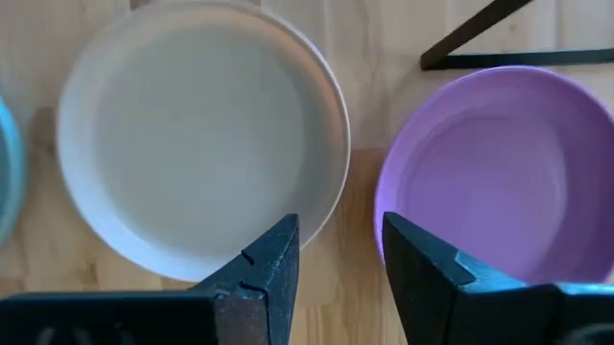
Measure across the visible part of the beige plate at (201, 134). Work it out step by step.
True span ≈ 18.8 cm
Edges: (63, 177), (339, 89)
Span in pixels = √((339 - 63)² + (177 - 89)²) = 290 px
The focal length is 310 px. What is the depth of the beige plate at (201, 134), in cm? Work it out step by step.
Depth = focal length × true span / span in pixels = 310 × 18.8 / 290 = 20.1 cm
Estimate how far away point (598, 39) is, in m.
0.242
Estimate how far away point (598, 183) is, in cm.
23.4
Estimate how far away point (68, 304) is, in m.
0.034
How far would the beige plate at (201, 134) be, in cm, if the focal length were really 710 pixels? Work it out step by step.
Depth = focal length × true span / span in pixels = 710 × 18.8 / 290 = 46.0 cm
